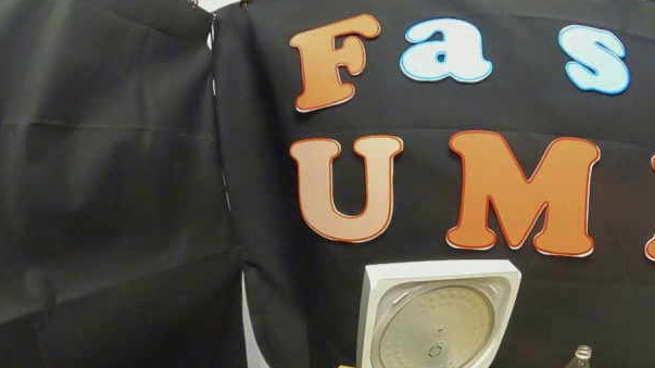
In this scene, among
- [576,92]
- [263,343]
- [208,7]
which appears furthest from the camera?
[208,7]

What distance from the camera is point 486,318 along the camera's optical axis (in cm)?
40.3

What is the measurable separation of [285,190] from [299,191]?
0.077 m

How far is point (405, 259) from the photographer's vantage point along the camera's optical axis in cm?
77.7

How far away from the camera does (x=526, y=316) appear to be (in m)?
0.643

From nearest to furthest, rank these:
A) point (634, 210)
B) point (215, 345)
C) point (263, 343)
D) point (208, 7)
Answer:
1. point (634, 210)
2. point (215, 345)
3. point (263, 343)
4. point (208, 7)

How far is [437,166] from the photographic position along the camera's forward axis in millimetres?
766

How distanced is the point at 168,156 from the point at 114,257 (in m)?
0.336

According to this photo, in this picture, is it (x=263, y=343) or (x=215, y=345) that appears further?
(x=263, y=343)

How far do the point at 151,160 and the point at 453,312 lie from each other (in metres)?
0.765

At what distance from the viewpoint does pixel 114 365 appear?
0.535m

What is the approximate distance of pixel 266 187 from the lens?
39.20 inches

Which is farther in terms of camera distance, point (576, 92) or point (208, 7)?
point (208, 7)

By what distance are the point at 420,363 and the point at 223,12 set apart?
4.451 feet

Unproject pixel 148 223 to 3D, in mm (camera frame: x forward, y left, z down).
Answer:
(737, 423, 87)

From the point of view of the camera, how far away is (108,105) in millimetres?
692

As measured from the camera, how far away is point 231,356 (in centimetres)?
89.9

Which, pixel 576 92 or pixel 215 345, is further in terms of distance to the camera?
pixel 215 345

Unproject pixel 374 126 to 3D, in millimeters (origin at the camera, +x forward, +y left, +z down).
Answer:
(838, -112, -163)

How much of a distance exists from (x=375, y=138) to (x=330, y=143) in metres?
0.118

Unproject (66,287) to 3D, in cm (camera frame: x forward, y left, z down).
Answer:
(49.9, 50.5, 19.0)

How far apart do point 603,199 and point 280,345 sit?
40.21 inches

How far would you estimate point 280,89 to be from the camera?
38.31 inches
